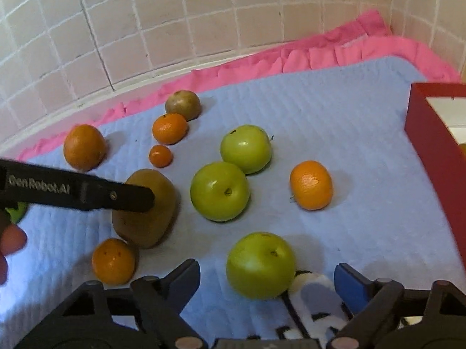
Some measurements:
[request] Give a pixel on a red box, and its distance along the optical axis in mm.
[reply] (460, 192), 188mm
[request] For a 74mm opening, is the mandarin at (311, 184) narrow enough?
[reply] Yes
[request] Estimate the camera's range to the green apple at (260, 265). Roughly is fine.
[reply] 160mm
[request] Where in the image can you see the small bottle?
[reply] I can't tell, because I don't see any small bottle.
